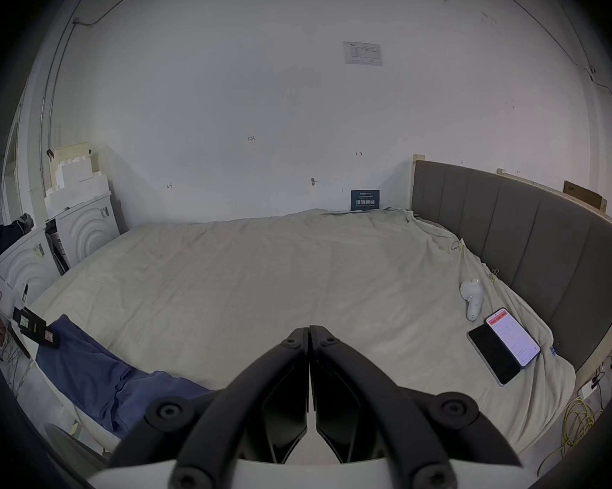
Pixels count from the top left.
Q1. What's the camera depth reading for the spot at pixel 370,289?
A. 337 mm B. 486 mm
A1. B. 486 mm

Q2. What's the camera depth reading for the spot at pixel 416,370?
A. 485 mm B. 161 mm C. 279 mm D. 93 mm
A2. C. 279 mm

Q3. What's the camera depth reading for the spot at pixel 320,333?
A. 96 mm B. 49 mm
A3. A. 96 mm

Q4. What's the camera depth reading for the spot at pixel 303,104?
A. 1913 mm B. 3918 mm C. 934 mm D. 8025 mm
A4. C. 934 mm

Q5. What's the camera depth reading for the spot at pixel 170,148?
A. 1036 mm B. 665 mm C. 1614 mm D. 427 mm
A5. A. 1036 mm

